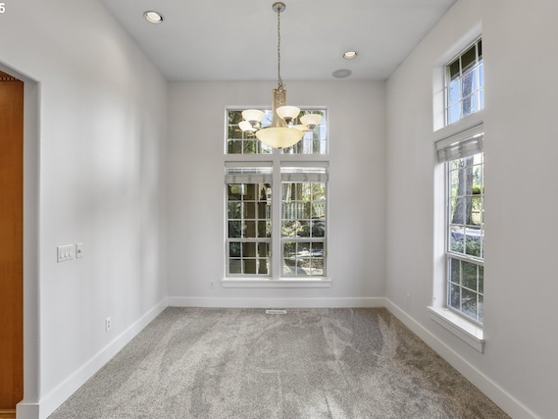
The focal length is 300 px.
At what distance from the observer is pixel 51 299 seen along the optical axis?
2.06m

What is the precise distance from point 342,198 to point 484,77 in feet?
7.40

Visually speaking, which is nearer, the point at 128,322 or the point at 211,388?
the point at 211,388

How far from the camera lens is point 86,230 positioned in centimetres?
244

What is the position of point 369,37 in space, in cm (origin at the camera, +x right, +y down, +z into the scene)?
(96, -183, 322)

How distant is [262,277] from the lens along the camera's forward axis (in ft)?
14.4

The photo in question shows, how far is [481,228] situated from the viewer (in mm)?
2512

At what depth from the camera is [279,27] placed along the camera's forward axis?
2.96 metres

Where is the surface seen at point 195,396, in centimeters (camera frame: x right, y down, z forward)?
(-62, 139, 222)

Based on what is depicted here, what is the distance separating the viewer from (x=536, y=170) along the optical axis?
6.13 feet

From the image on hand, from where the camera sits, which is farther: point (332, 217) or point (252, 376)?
point (332, 217)

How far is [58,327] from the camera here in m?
2.13

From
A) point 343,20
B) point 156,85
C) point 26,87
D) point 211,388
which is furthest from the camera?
point 156,85

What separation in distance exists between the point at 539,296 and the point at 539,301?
30 millimetres

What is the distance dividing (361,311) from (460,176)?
221 centimetres

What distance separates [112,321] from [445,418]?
2839 mm

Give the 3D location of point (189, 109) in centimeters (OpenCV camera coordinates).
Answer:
(-128, -143, 426)

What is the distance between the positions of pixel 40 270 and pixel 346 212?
3.48 meters

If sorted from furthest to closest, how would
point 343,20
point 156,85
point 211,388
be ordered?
point 156,85
point 343,20
point 211,388

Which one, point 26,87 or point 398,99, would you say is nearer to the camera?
point 26,87

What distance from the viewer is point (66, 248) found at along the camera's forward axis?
219cm

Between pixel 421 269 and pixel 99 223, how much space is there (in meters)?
3.25

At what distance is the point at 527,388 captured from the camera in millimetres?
1929
